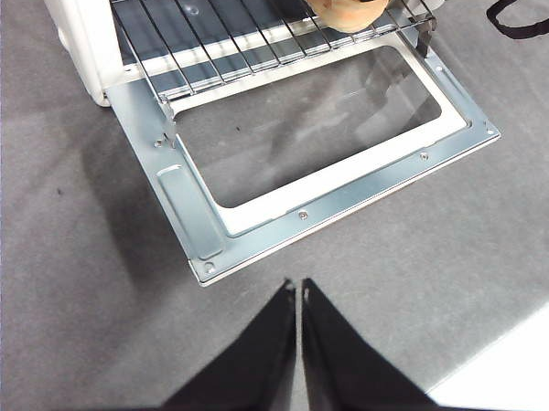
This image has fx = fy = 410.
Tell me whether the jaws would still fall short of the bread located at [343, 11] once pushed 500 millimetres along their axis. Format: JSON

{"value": false}

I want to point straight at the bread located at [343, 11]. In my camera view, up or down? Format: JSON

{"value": "up"}

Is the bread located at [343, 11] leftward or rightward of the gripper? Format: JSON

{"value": "right"}

